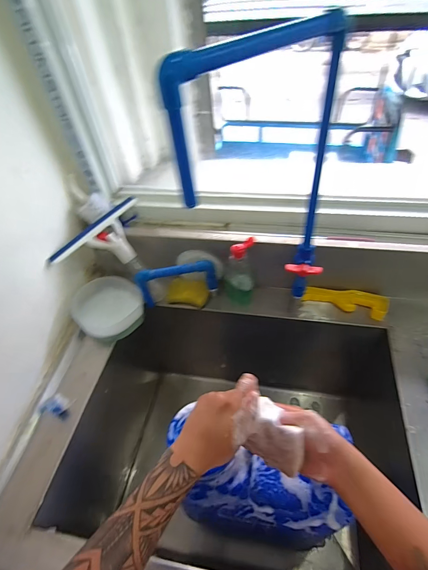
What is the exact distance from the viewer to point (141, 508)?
34.1 cm

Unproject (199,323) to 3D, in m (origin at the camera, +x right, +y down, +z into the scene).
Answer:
(-0.051, 0.139, 1.118)

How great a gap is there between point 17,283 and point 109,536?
0.453m

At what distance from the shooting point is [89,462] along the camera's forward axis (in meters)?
0.616

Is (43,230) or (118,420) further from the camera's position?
(118,420)

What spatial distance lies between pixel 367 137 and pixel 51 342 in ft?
7.411

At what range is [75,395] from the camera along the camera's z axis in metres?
0.623

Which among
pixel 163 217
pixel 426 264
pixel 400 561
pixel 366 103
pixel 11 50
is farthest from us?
pixel 366 103

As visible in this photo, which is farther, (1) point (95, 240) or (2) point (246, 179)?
(2) point (246, 179)

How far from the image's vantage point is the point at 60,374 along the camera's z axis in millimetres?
659

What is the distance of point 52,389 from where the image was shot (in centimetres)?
63.8

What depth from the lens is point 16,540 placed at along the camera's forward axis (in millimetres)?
473

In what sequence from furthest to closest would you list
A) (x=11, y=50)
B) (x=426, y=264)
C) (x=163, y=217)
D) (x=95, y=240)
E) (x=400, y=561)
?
(x=426, y=264) > (x=163, y=217) > (x=95, y=240) > (x=11, y=50) > (x=400, y=561)

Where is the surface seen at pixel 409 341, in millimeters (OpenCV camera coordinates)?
(415, 120, 648)

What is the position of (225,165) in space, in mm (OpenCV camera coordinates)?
(40, -394, 1038)

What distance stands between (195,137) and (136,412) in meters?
0.924

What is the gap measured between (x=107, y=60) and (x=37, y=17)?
209 mm

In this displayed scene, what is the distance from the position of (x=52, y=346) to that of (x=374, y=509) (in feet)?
2.067

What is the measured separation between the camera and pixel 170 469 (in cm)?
36.4

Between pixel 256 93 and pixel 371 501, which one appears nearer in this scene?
pixel 371 501

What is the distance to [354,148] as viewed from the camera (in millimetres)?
2174

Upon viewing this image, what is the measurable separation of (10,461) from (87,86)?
720mm

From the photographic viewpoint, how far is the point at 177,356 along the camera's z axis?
43.93 inches
